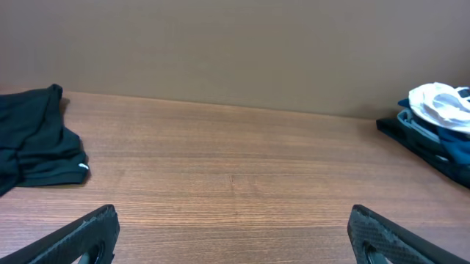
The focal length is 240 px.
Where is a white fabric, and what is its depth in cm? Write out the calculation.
Position in the image: (438, 105)
Edge pixels: (436, 125), (445, 85)
Size in the image = √((445 - 436)² + (125 - 85)²) = 41 px
True size ≈ 9.0 cm
Depth = focal length · true size / size in the image = 240 · 9.0 / 41 = 52.7 cm
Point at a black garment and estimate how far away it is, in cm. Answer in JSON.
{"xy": [42, 156], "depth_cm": 32.5}
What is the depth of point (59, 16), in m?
0.48
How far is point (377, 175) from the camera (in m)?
0.45
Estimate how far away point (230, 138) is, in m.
0.48
